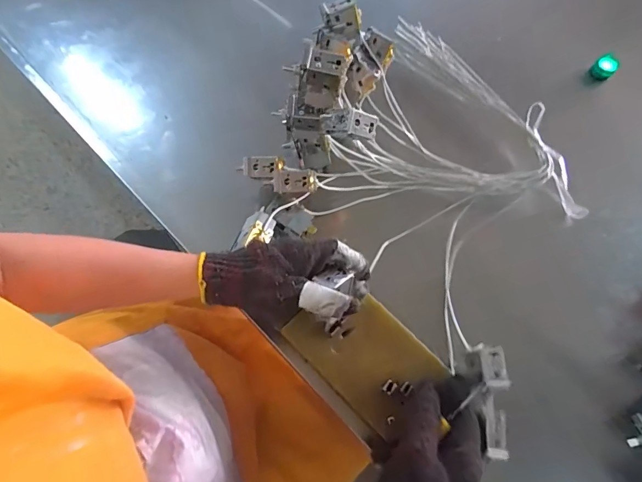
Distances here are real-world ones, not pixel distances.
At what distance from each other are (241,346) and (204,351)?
0.174 ft

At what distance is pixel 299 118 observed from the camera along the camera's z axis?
0.400 meters

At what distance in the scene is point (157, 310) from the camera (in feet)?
1.725

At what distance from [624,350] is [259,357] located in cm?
45.6

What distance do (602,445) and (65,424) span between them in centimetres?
51.9

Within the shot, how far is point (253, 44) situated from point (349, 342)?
40.06 inches

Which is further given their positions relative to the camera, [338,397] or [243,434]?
[243,434]

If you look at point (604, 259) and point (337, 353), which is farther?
point (604, 259)

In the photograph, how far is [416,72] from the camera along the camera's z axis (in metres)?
0.566

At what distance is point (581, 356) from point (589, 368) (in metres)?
0.016

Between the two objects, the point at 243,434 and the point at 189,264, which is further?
the point at 243,434

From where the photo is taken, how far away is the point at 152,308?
0.524 meters

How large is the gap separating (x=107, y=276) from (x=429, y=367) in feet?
1.047

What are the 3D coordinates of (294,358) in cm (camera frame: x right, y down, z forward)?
(-2.9, 12.8, 42.8)

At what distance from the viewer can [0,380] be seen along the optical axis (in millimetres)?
177

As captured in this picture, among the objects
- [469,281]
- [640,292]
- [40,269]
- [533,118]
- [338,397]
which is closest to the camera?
[40,269]

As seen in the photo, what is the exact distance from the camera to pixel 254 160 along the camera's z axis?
0.429 meters

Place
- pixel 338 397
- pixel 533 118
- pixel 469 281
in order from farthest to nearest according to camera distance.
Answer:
pixel 469 281 > pixel 533 118 > pixel 338 397

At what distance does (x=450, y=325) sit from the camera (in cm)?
44.3

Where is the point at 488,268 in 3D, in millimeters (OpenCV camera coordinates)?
(244, 41, 574)

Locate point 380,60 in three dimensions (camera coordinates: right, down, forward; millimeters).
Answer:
(74, -224, 485)

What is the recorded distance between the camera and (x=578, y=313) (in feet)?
1.615

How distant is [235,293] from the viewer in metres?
0.332
